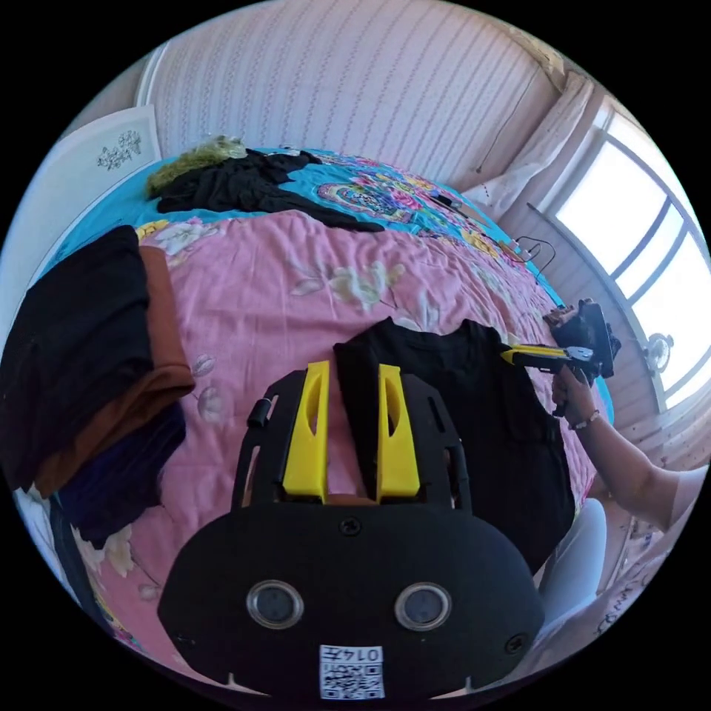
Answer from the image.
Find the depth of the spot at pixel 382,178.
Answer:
About 71.7 centimeters
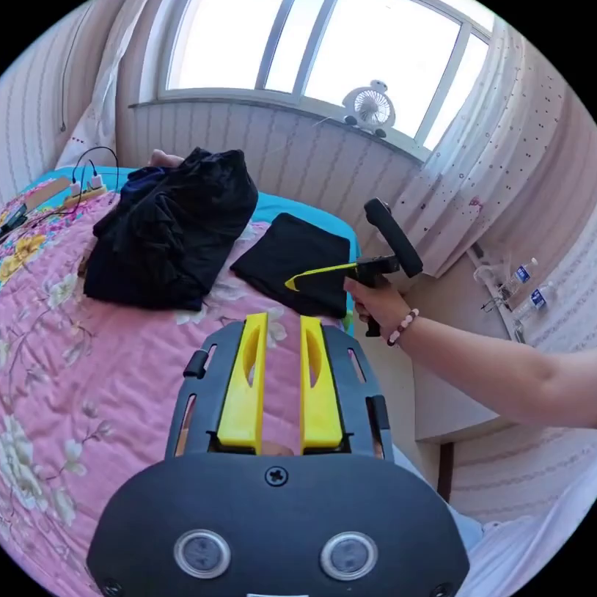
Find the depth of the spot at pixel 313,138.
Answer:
About 89.0 centimeters
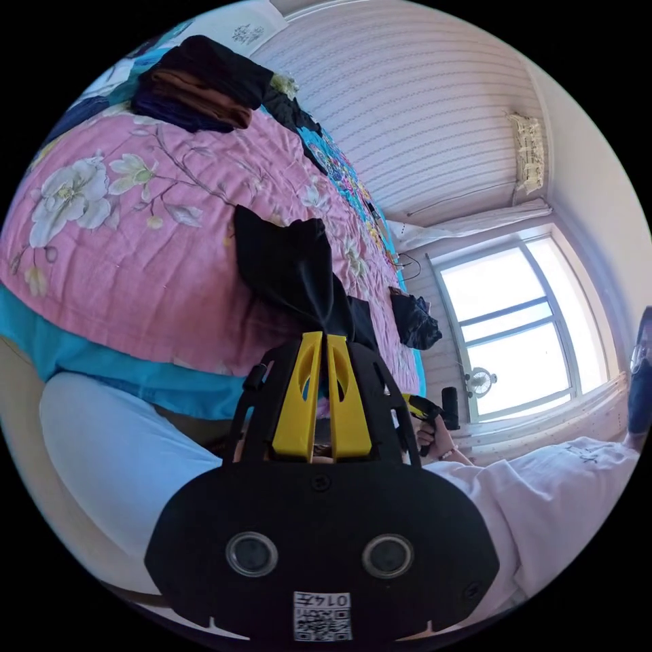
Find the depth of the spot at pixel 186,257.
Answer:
About 16.0 centimeters
